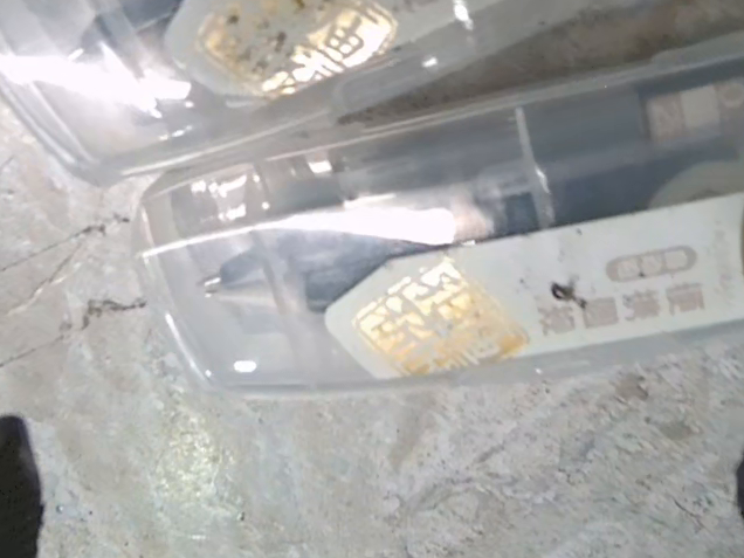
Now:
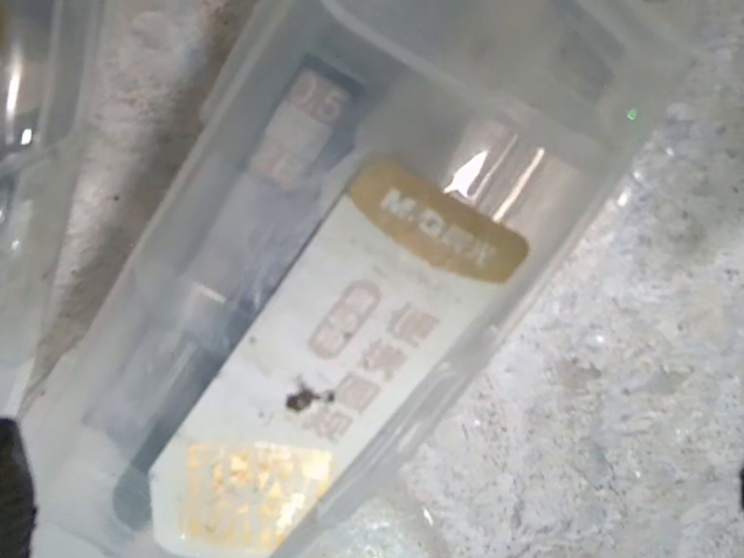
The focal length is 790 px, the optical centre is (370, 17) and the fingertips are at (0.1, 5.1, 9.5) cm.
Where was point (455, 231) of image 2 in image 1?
out of view
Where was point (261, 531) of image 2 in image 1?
[416, 357]
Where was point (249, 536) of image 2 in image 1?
[403, 355]
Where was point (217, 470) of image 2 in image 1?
[440, 295]
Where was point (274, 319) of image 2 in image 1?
[607, 229]
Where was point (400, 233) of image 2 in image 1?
out of view
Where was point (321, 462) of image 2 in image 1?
[516, 340]
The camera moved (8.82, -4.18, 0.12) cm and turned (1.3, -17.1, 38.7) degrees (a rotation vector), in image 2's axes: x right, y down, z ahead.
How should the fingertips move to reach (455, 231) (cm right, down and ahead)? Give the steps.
In image 1: out of view, so can't triangulate
Depth ≈ 9.1 cm
Right of the camera ≈ 1.0 cm
Down from the camera ≈ 2.3 cm
From the fingertips = (right, down, depth) - fingertips = (1.0, 2.3, 9.1) - (0.1, 5.1, 9.5) = (0.9, -2.8, -0.4) cm
Between the fingers? no
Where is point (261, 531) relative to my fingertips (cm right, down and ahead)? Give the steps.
In image 1: (416, 357)
Lens distortion: small
With the camera's turn undone = (416, 357) rotated by (-1.3, 17.1, -38.7) degrees = (889, 216)
Disparity in x = 889 - 261 = 628 px
Pixels from centre = 889 - 370 = 519 px
Depth = (focal length × move right - pixels from centre × move ahead) / disparity = (790 × 8.82 - 519 × 0.12) / 628 = (6967.8 - 62.28) / 628 = 6905.52 / 628 = 11.0 cm
Right of the camera ≈ -1.5 cm
Down from the camera ≈ 6.7 cm
From the fingertips = (right, down, depth) - fingertips = (-1.5, 6.7, 11.0) - (0.1, 5.1, 9.5) = (-1.6, 1.6, 1.5) cm
Between the fingers? no
